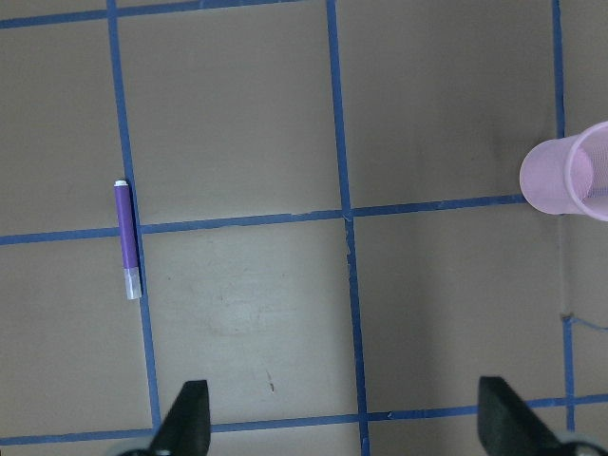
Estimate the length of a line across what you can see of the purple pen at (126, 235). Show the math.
Physical size ≈ 13.3 cm
Endpoints: (120, 180), (134, 298)
Size in pixels = √((134 - 120)² + (298 - 180)²) = 119 px
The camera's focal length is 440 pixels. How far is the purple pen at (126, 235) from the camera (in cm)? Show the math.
Depth = focal length · physical size / size in pixels = 440 · 13.3 / 119 = 49.2 cm
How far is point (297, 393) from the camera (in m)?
0.513
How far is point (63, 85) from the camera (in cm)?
48.9
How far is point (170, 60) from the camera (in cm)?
48.6
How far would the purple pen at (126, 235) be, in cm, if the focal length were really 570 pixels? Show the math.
Depth = focal length · physical size / size in pixels = 570 · 13.3 / 119 = 63.7 cm
